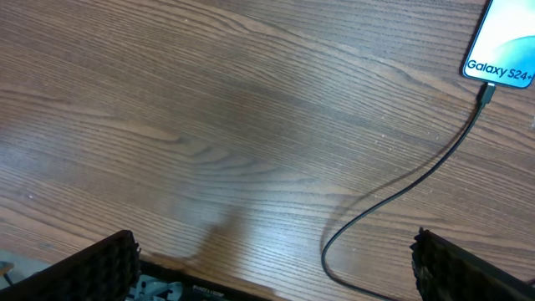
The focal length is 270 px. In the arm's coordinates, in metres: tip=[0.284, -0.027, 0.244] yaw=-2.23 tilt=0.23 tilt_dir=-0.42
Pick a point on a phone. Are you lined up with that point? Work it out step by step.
Phone: at (500, 58)
Going straight down, the gripper lands at: (279, 131)
Gap right in the image ~ 0.242 m
Gap up in the image ~ 0.088 m
Image right, in the arm's axes = (cos(yaw), sin(yaw)) = (cos(-2.23), sin(-2.23)) = (-0.612, -0.790)
Image up, in the arm's axes = (-sin(yaw), cos(yaw)) = (0.790, -0.612)
Move = gap right * image right + gap up * image up = 0.242 * (-0.612, -0.790) + 0.088 * (0.790, -0.612) = (-0.079, -0.245) m
Target = tip + move = (0.284, -0.027) + (-0.079, -0.245) = (0.205, -0.272) m
Distance to move = sqrt((-0.079)**2 + (-0.245)**2) = 0.257 m
Lined up (within 0.02 m)? 0.257 >= 0.02, so no
